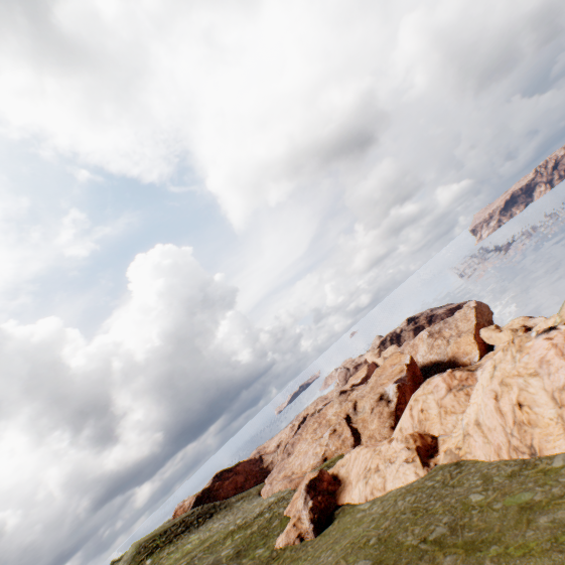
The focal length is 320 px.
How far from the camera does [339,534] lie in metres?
22.7

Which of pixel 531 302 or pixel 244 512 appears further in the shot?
pixel 531 302

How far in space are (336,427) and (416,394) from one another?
2375 centimetres

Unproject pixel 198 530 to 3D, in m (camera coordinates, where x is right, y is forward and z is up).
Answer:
(-13.39, 50.95, -40.26)

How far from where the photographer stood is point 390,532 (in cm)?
1758

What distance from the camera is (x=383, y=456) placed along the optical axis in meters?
29.5

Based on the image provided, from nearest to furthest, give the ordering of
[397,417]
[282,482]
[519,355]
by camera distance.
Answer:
[519,355] → [397,417] → [282,482]

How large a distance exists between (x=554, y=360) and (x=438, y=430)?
15359mm

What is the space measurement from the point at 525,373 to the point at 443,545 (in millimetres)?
11672

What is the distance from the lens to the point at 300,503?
31.5 metres

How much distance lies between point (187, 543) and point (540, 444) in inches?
1983

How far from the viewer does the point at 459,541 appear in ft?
45.9

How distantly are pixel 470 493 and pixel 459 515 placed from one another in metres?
2.05

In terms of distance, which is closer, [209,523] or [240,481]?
[209,523]

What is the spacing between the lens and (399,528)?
57.5ft

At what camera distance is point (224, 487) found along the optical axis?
7064 cm

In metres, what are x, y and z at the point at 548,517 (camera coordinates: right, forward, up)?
(11.16, 12.70, -9.87)

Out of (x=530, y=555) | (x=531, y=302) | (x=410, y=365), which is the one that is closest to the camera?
(x=530, y=555)

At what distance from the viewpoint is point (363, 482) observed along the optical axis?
29.3 meters

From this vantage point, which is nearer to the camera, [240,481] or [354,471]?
[354,471]

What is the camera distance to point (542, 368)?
749 inches

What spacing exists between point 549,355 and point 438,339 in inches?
2433

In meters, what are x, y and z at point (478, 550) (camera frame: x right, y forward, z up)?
(8.31, 12.84, -11.35)
